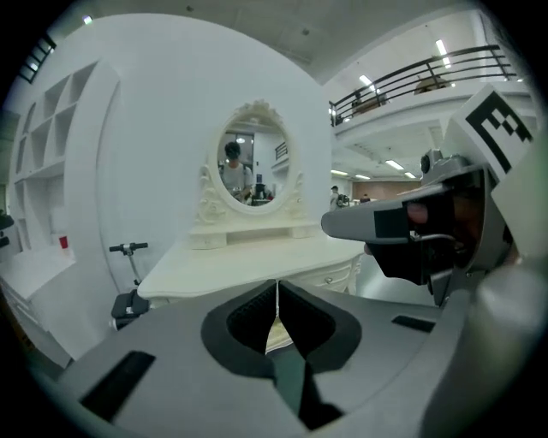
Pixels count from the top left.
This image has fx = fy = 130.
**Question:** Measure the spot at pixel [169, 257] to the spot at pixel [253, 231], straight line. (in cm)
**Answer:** About 43.7 centimeters, straight-line.

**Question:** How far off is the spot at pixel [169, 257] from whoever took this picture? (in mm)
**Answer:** Approximately 470 millimeters.

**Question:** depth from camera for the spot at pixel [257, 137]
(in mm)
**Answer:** About 728 millimeters.

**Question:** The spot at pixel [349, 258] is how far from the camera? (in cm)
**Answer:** About 53.8 centimeters from the camera.

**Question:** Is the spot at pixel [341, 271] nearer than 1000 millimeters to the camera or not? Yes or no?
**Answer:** Yes.

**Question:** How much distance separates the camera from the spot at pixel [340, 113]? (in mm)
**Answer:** Looks like 2745 millimeters.

